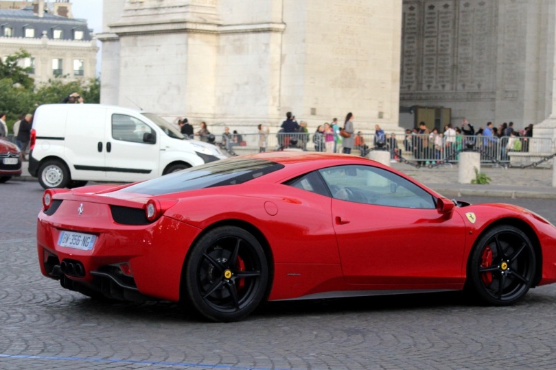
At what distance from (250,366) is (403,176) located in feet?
8.92

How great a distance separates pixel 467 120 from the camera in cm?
3994

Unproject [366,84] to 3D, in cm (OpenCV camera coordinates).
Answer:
(234, -267, 3288)

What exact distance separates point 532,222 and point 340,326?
194 centimetres

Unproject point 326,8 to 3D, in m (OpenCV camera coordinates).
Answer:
(1.24, -4.53, 31.77)

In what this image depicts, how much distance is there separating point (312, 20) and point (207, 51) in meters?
3.05

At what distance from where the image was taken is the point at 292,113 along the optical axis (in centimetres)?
3110

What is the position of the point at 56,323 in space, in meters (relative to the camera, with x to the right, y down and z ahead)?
(-1.39, 0.87, 7.68)

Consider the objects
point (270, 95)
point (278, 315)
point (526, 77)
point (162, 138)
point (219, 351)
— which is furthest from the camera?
point (526, 77)

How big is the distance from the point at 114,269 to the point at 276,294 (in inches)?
42.2

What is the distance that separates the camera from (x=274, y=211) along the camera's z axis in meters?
7.95

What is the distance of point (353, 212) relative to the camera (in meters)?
8.31

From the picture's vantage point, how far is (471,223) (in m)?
8.76

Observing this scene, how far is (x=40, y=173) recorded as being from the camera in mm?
22035

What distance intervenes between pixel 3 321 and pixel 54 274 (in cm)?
60

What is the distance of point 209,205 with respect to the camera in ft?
25.3

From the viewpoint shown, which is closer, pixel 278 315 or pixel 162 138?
pixel 278 315

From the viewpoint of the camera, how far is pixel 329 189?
27.5ft

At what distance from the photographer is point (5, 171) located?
79.9 ft

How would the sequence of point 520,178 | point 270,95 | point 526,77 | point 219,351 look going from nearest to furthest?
point 219,351
point 520,178
point 270,95
point 526,77

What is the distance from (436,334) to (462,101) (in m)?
34.4

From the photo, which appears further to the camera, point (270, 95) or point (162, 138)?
point (270, 95)

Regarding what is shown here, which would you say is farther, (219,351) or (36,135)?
(36,135)
